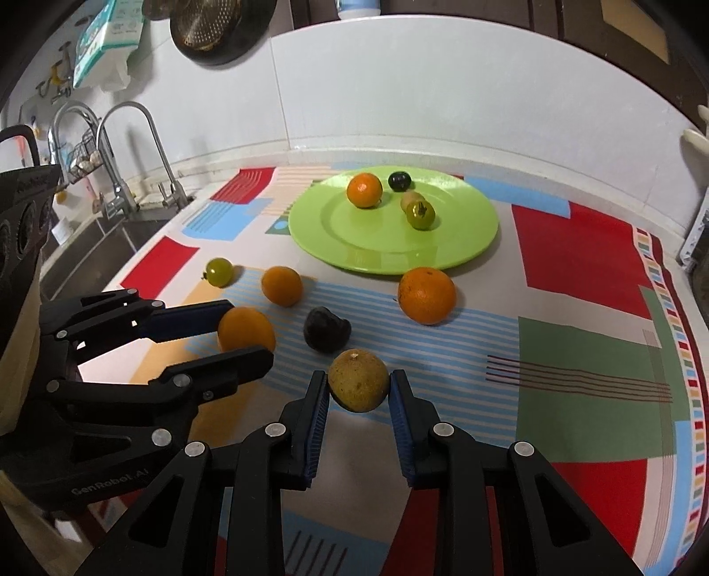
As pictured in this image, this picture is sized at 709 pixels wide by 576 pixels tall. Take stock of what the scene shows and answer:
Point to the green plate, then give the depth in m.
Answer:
(465, 247), 0.220 m

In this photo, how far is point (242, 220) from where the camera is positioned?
12.71 inches

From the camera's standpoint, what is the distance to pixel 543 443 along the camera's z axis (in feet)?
0.405

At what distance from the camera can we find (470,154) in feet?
1.002

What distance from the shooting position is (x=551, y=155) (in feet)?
0.850

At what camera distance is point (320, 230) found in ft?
0.855

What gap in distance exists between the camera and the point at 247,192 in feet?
1.242

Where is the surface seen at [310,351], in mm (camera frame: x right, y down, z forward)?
(-33, 32, 185)

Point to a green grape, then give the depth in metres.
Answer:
(220,271), 0.227 metres

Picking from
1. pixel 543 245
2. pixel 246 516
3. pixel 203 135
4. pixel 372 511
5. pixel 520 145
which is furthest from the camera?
pixel 203 135

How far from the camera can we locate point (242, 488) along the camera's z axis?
52mm

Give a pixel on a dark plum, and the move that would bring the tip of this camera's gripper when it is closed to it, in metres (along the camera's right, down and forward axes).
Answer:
(325, 330), offset (-0.021, -0.020, 0.039)

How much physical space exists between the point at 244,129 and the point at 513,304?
480 millimetres

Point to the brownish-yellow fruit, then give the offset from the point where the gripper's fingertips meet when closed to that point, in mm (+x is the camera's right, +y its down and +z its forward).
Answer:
(359, 379), offset (-1, -6, -20)

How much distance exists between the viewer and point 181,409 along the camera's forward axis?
0.078 meters

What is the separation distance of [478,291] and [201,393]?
0.203 metres

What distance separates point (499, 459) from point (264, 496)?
6.5 cm

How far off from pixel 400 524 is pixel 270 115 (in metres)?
0.510

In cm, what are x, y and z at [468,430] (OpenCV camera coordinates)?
(6.4, 7.4, 13.9)

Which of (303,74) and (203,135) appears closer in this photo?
(303,74)

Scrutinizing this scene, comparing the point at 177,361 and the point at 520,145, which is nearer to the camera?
the point at 177,361
